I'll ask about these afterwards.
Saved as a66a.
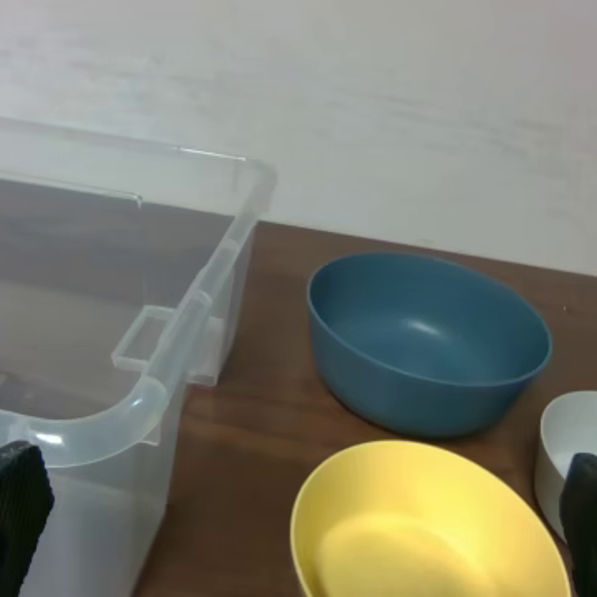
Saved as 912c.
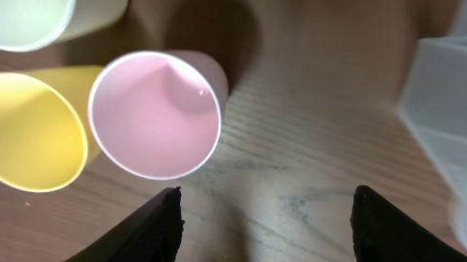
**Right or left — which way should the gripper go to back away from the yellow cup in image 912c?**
Right

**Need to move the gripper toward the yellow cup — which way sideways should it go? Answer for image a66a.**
Right

